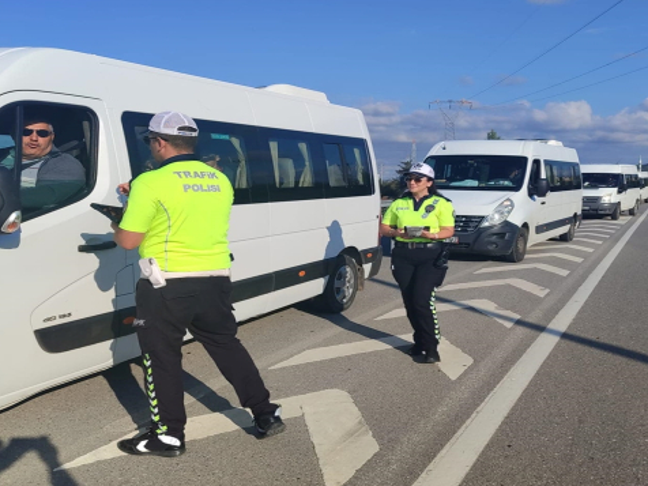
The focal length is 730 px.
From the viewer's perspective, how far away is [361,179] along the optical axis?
28.1ft

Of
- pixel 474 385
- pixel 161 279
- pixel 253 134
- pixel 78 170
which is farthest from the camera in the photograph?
pixel 253 134

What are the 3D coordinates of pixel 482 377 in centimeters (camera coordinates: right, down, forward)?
(126, 107, 571)

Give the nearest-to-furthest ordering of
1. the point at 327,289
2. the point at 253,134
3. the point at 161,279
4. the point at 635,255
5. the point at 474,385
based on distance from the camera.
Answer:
the point at 161,279 < the point at 474,385 < the point at 253,134 < the point at 327,289 < the point at 635,255

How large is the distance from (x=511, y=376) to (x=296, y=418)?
6.32 feet

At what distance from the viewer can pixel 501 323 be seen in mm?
7773

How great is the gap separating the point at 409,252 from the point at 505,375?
128 cm

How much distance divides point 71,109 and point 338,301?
13.5 feet

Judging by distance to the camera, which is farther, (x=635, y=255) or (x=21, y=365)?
(x=635, y=255)

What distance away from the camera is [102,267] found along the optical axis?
473 cm

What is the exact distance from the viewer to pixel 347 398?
5.19 metres

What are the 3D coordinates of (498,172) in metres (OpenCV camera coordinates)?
(3.29, -1.33, 13.47)

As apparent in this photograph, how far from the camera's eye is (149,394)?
416cm

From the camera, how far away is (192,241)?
158 inches

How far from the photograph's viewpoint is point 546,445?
427 centimetres

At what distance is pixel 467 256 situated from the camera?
45.2 ft

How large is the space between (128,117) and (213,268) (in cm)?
155

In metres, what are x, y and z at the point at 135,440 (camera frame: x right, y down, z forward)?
(-1.07, 1.13, 4.20)

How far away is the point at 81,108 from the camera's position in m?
4.72

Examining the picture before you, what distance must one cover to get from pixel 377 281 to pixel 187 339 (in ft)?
17.3

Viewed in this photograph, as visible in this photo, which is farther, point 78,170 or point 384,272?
point 384,272

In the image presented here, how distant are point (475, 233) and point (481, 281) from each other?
5.91 feet

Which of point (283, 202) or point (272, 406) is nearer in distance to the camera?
point (272, 406)
